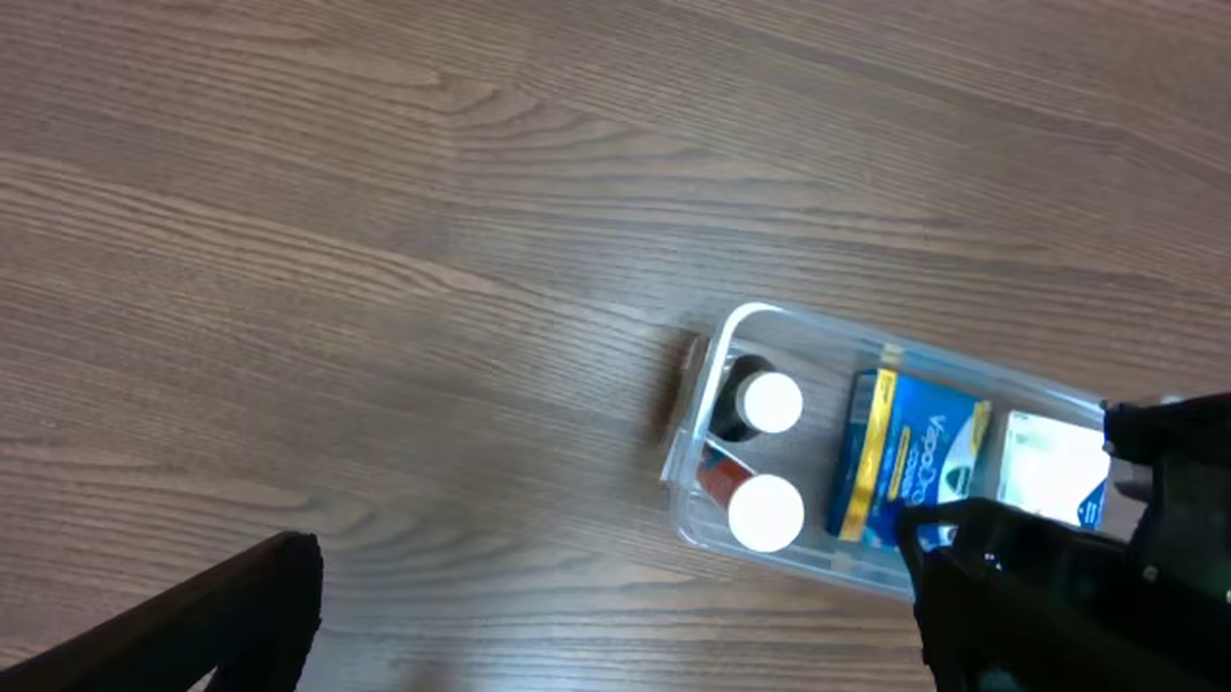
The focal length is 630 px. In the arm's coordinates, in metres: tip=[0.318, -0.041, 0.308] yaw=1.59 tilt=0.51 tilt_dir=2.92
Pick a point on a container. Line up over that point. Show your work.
Container: at (687, 441)
Spot straight below the gripper: (551, 417)
Offset right in the image ≈ 0.066 m
Offset up in the image ≈ -0.005 m
Image right, in the arm's axes = (cos(yaw), sin(yaw)) = (cos(1.59), sin(1.59)) = (-0.019, 1.000)
Image up, in the arm's axes = (-sin(yaw), cos(yaw)) = (-1.000, -0.019)
Move = offset right · image right + offset up · image up = 0.066 · (-0.019, 1.000) + (-0.005) · (-1.000, -0.019) = (0.004, 0.066) m
Goal = tip + move = (0.318, -0.041) + (0.004, 0.066) = (0.322, 0.025) m
Distance to move = √(0.004² + 0.066²) = 0.066 m
Lined up to begin with (within 0.02 m)? 0.066 ≥ 0.02, so no
